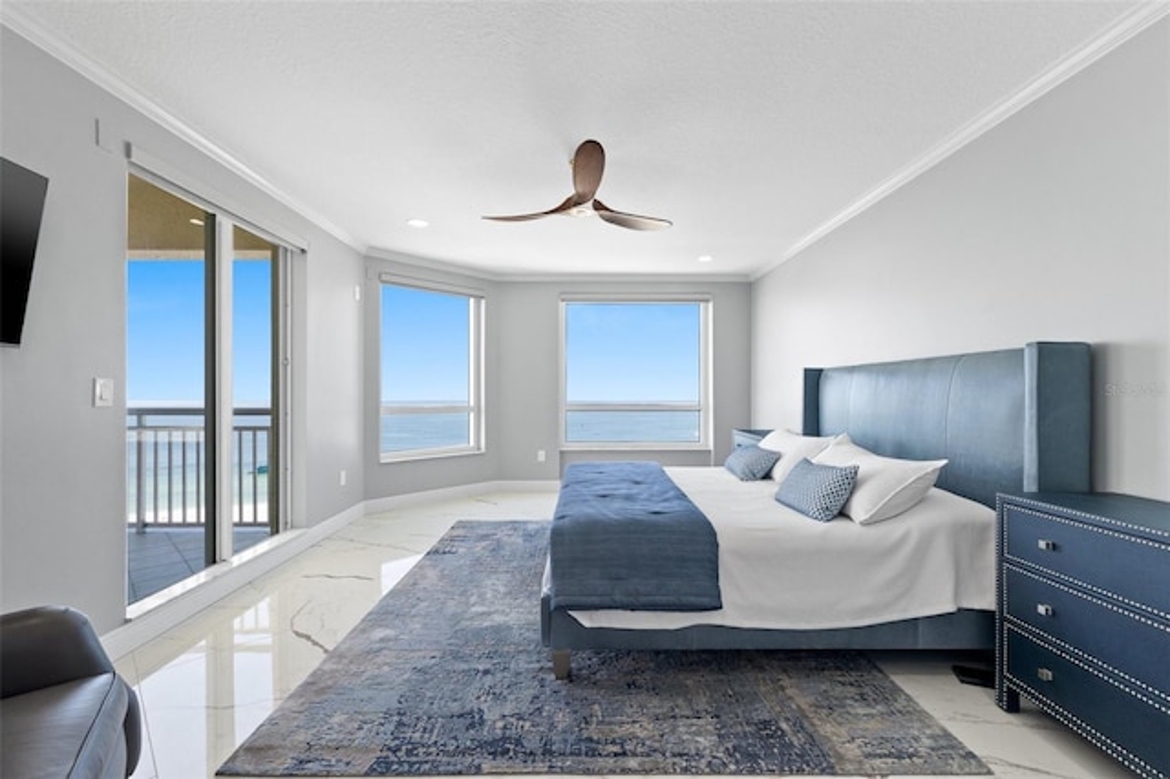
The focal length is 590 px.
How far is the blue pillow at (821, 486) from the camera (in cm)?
267.9
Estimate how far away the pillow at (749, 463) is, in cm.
383.4
